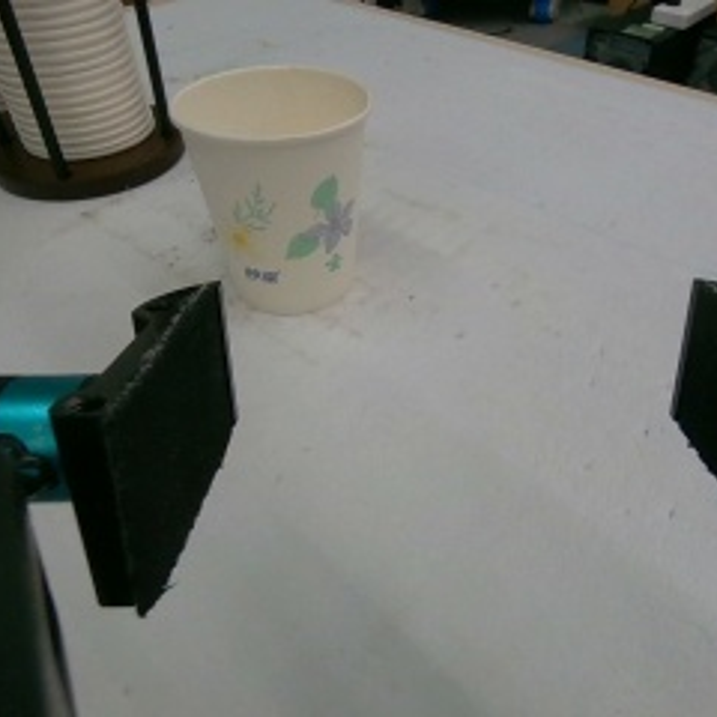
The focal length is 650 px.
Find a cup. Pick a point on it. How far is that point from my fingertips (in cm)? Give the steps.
Where the fingertips would meet: pixel (453, 395), depth ≈ 11.2 cm
Cup: pixel (279, 186), depth ≈ 22.9 cm
Forward = object depth − fingertip depth = 22.9 − 11.2 = 11.7 cm
Right of the fingertips ≈ -5.2 cm
Down from the fingertips ≈ -6.7 cm
Straight-line distance = √(forward² + right² + down²) = √(11.7² + (-5.2)² + (-6.7)²) = 14.5 cm
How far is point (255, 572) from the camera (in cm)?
18.8
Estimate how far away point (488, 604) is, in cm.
18.0
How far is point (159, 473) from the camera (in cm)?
8.5
